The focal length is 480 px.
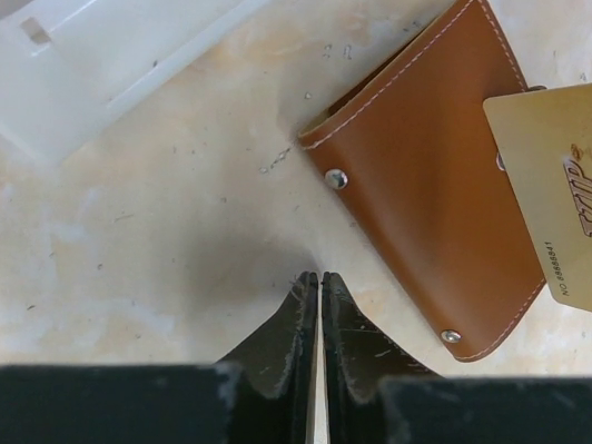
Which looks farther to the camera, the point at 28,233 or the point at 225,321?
the point at 225,321

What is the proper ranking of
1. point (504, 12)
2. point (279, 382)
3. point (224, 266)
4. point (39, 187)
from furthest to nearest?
point (504, 12) → point (224, 266) → point (39, 187) → point (279, 382)

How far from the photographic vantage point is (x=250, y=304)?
5.76 inches

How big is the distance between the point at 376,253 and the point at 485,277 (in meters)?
0.039

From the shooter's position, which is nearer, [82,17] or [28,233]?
[82,17]

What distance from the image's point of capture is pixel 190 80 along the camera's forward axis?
0.130m

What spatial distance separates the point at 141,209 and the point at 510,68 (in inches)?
4.86

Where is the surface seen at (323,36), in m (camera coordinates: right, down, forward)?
(0.008, -0.056, 0.143)

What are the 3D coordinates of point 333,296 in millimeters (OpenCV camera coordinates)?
(9, 19, 120)

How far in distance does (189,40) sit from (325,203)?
6.9 cm

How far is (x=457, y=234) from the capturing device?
154 mm

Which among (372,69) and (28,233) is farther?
(372,69)

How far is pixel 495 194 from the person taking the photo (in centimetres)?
15.8

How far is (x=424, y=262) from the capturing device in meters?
0.151

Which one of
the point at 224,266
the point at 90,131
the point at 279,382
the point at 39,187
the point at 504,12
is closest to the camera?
the point at 279,382

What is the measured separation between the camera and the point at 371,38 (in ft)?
0.491

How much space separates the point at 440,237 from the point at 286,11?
0.272 feet

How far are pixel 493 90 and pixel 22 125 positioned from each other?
0.437 feet

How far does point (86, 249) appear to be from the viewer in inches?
4.93

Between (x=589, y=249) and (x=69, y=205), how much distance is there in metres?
0.153

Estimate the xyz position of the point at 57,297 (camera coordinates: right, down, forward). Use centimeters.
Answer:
(-6.0, 1.9, 12.4)

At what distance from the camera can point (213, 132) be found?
0.440ft

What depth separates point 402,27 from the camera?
15.4 centimetres
